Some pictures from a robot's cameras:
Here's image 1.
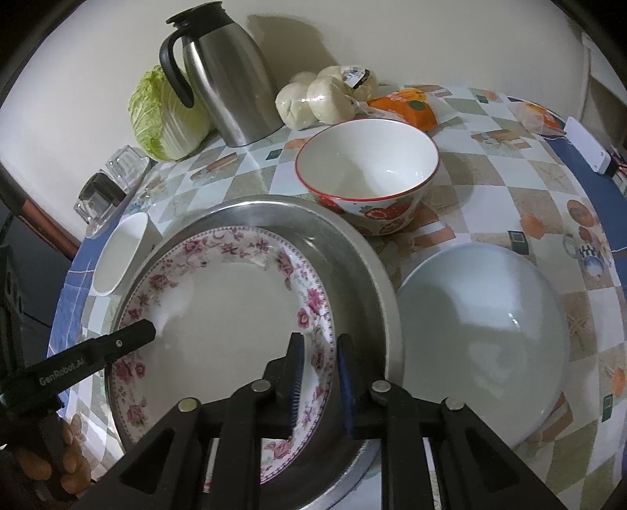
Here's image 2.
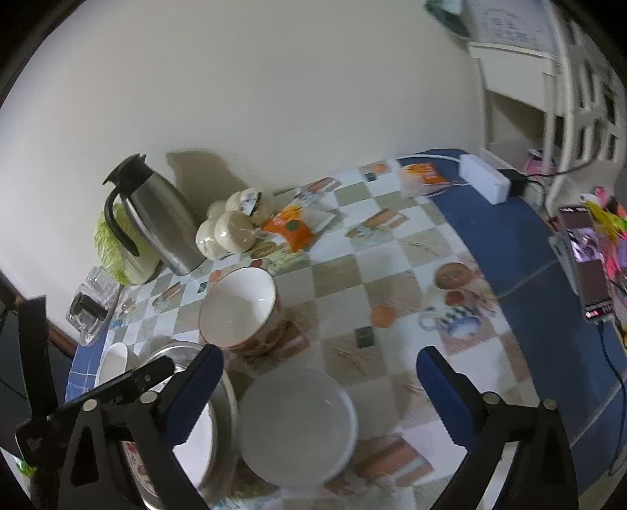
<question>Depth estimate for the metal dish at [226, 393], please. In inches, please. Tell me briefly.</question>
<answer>Close to 8.4 inches.</answer>
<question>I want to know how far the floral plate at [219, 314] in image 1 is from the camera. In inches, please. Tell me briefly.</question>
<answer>Depth: 6.6 inches.</answer>
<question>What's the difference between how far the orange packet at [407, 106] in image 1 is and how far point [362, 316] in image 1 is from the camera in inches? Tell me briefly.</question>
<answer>4.6 inches farther.</answer>
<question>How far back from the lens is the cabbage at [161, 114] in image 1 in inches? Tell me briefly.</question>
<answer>Maybe 11.2 inches.</answer>
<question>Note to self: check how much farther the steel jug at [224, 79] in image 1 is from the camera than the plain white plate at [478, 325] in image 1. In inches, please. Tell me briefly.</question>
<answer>Around 4.5 inches, I think.</answer>
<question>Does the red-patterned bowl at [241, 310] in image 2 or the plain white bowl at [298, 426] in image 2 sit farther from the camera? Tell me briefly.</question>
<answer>The red-patterned bowl, it's more distant.</answer>
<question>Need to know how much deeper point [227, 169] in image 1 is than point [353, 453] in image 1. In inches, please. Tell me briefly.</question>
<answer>Around 9.4 inches, I think.</answer>
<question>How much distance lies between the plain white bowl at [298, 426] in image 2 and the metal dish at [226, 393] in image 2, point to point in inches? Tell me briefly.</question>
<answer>Around 3.2 inches.</answer>
